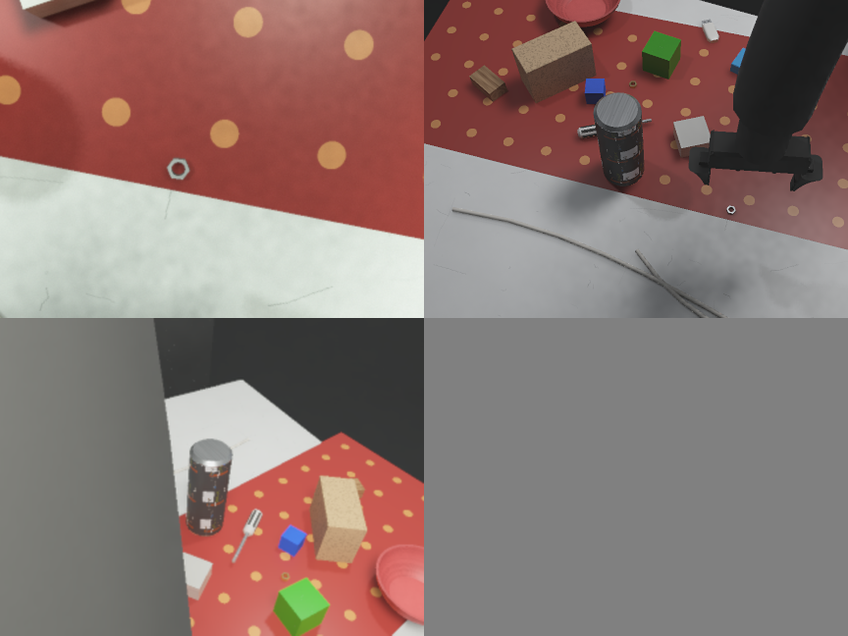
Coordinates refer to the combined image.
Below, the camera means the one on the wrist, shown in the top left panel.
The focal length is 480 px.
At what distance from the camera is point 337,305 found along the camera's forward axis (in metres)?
0.249

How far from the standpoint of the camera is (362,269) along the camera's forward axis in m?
0.247

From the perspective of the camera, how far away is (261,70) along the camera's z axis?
0.231 m

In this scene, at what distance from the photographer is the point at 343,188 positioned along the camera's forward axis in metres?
0.241

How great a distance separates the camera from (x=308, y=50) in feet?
0.758

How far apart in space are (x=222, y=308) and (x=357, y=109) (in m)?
0.121

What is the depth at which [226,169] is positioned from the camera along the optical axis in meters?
0.237

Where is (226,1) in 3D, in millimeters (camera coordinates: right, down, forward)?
(7, -74, 226)

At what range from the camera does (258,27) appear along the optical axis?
229mm

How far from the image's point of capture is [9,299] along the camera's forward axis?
242 millimetres

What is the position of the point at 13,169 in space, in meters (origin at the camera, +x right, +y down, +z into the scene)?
(-0.099, 0.005, 0.233)

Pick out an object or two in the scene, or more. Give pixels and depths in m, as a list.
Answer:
- nut (175, 175): 0.231 m
